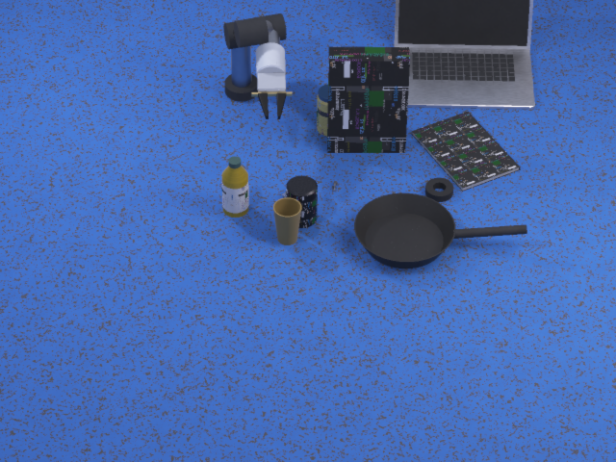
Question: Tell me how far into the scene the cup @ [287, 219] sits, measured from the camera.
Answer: Approx. 16.2 ft.

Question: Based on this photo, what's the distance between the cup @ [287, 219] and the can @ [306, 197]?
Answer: Approx. 0.3 ft.

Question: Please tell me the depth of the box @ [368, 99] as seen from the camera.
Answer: Approx. 16.8 ft.

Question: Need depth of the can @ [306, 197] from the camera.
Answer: Approx. 16.3 ft.

